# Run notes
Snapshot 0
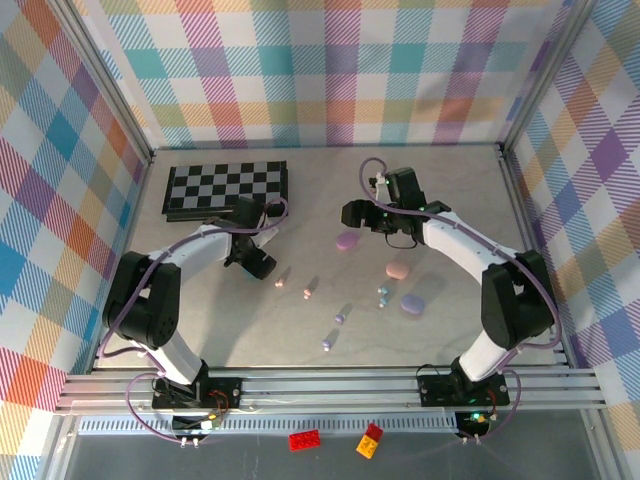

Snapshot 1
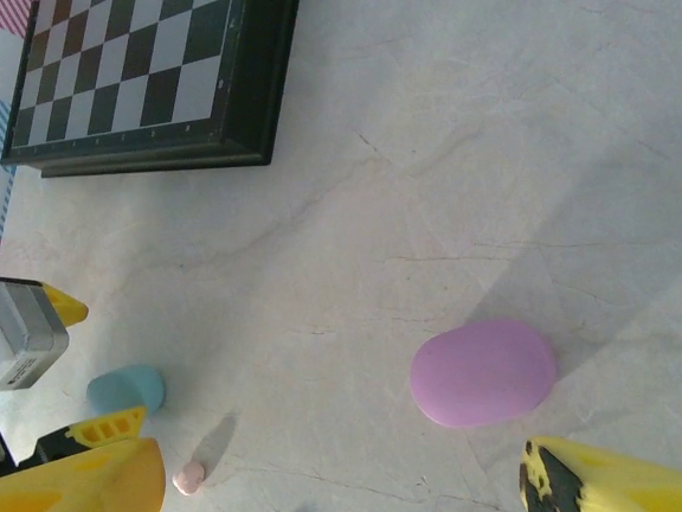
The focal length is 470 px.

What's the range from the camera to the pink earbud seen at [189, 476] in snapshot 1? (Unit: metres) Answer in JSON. {"value_m": 0.304}
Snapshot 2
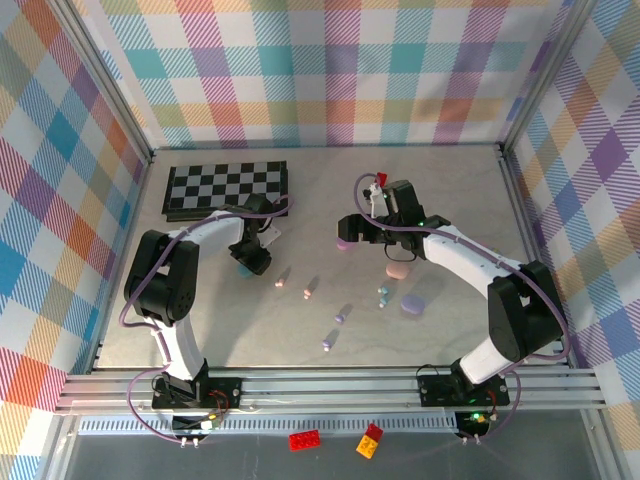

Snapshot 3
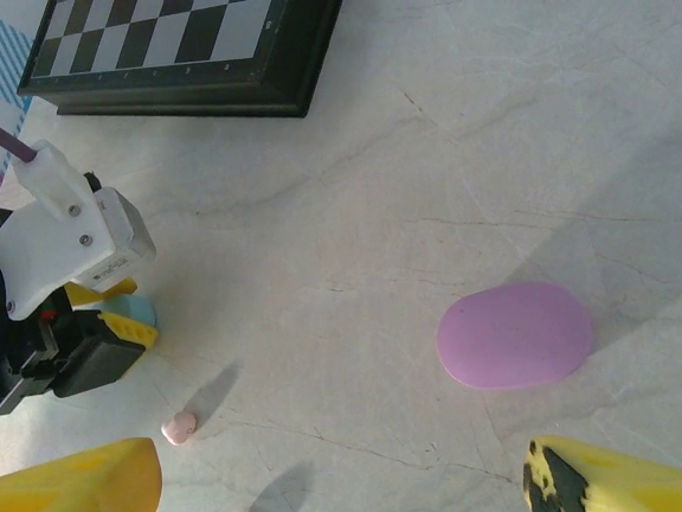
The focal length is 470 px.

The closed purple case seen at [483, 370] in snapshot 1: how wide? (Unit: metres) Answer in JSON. {"value_m": 0.041}
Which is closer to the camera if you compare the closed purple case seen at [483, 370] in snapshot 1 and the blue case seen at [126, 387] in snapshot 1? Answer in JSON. {"value": "closed purple case"}
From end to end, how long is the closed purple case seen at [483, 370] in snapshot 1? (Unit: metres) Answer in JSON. {"value_m": 0.060}
